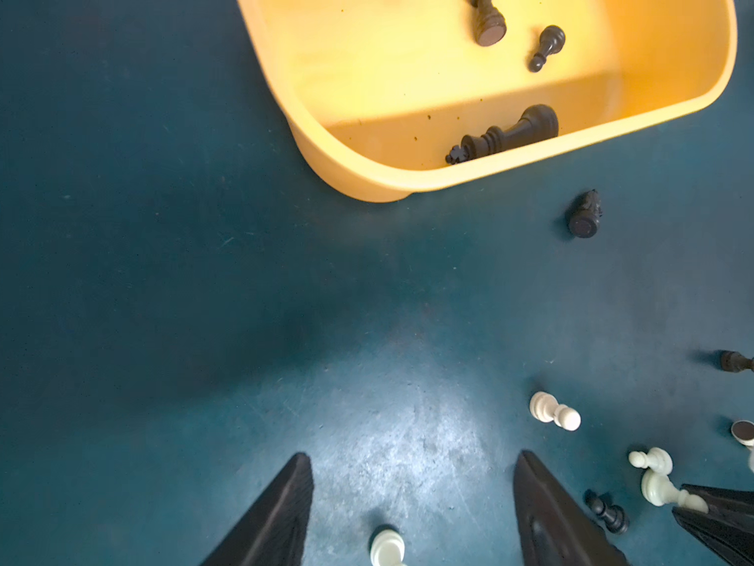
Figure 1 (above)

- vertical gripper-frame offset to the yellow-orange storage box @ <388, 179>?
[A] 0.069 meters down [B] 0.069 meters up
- [B] 0.069 meters up
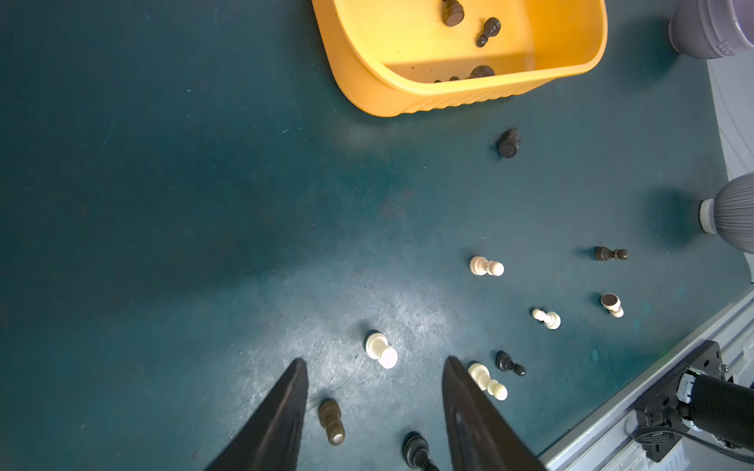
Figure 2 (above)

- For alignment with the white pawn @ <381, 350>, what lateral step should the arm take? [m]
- 0.005 meters to the right
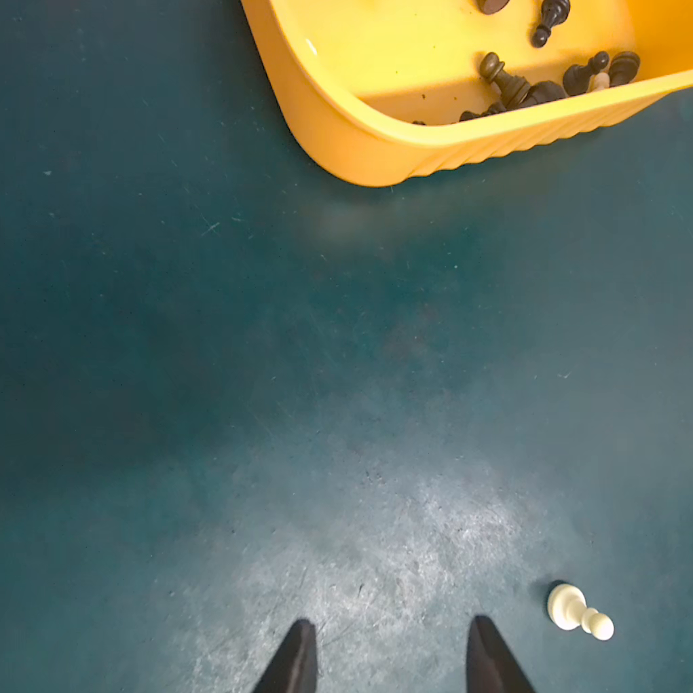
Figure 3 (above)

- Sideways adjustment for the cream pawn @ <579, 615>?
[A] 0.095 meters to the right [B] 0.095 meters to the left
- [A] 0.095 meters to the right
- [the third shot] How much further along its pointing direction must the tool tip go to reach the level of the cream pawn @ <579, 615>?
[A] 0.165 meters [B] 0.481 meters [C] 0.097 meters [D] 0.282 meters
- [C] 0.097 meters
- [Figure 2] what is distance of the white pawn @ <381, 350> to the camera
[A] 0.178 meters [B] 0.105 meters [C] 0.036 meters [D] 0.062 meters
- [A] 0.178 meters
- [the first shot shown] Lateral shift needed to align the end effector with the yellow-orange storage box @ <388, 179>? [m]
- 0.008 meters to the left
